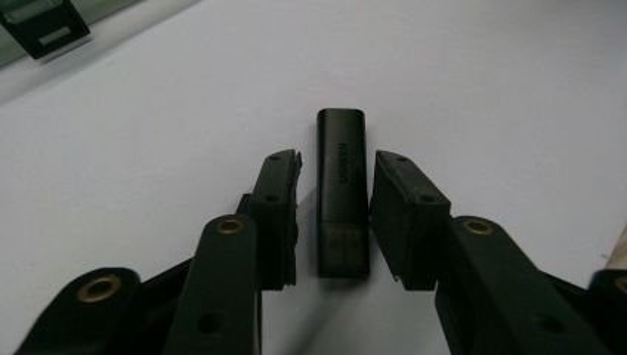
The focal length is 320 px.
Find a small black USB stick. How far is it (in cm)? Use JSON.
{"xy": [342, 193], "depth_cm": 10.1}
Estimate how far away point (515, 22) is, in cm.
16.5
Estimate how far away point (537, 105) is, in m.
0.138
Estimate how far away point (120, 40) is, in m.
0.151
